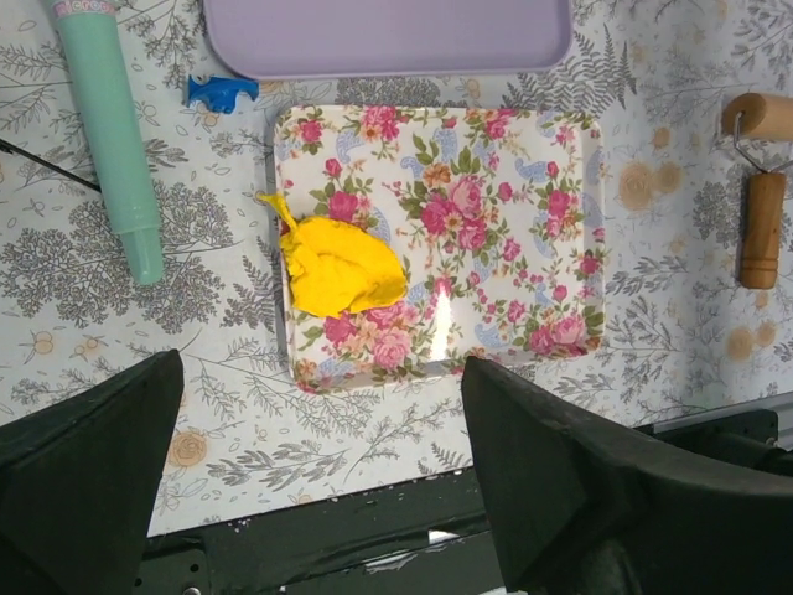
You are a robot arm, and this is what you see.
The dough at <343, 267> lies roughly 0.251m from the fingertips.
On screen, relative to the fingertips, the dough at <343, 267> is higher.
